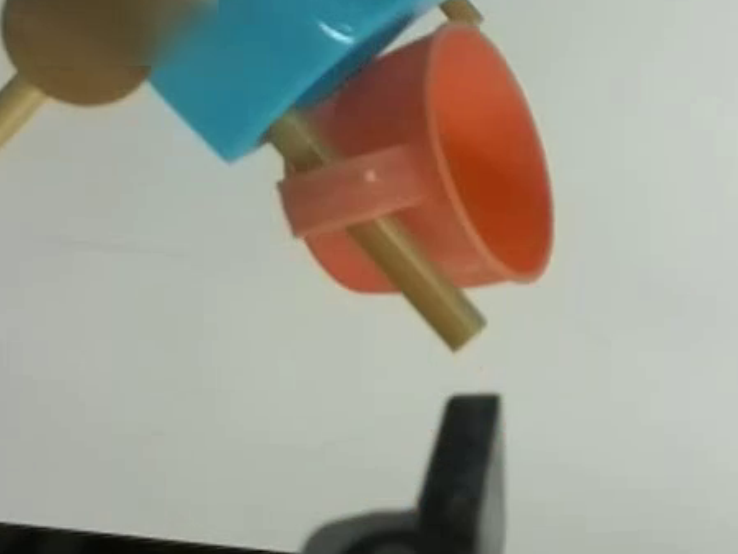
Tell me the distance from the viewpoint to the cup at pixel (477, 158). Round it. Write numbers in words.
twenty-seven centimetres

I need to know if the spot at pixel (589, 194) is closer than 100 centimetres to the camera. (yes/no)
yes

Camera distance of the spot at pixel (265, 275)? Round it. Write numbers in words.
sixty-one centimetres

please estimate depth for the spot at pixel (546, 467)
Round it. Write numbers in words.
sixty-five centimetres

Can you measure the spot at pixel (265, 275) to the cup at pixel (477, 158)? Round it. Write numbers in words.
thirty-five centimetres

